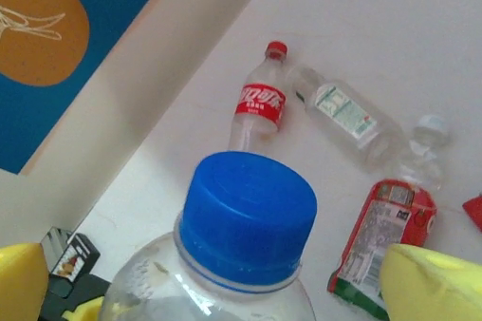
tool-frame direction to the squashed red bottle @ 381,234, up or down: Down.
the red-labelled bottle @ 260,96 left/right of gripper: Right.
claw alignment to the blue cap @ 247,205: Right by 1 cm, up by 2 cm.
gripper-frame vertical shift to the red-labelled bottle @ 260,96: Down by 11 cm.
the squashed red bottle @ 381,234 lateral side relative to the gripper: Right.
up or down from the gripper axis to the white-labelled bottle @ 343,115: Down.
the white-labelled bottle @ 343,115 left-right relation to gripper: Right.
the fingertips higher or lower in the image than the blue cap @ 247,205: Lower.
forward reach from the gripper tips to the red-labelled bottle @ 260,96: 39 cm.
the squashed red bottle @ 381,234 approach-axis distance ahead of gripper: 19 cm.
